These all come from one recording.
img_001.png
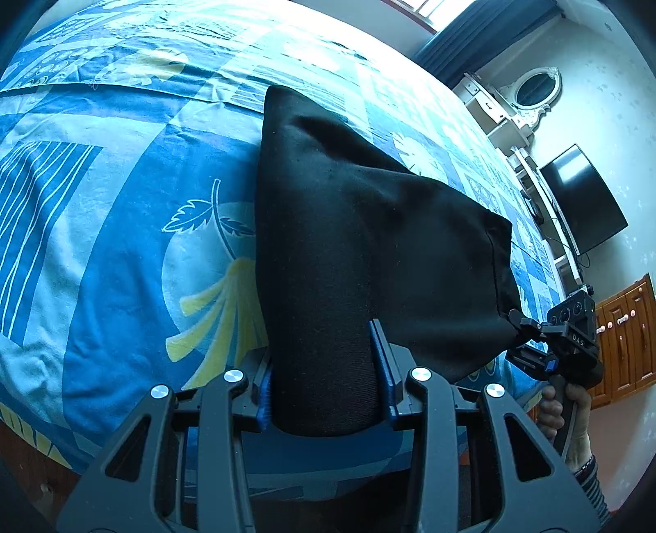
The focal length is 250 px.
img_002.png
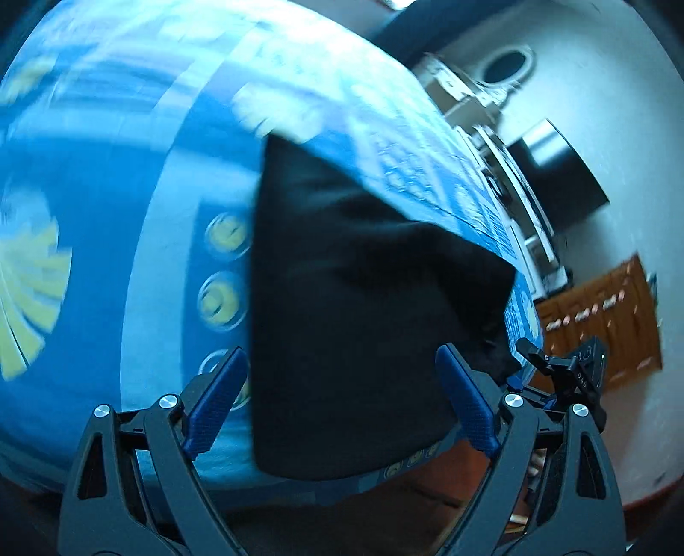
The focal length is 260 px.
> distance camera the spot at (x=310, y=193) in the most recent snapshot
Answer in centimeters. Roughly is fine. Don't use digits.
Twenty-one centimetres.
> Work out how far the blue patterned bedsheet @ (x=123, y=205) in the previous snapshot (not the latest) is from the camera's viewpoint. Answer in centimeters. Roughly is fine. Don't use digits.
Twelve centimetres.
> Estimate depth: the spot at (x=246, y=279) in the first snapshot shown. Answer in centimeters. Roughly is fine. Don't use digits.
Fourteen centimetres.
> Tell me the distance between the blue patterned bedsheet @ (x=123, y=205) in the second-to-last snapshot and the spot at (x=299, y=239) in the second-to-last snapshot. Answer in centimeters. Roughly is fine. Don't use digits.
Twelve centimetres.
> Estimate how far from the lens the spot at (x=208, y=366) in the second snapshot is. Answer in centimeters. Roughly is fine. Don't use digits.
Twelve centimetres.
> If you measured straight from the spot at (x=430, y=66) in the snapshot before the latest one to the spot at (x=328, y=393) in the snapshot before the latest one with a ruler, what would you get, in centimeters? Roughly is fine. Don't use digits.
Three hundred thirty-four centimetres.
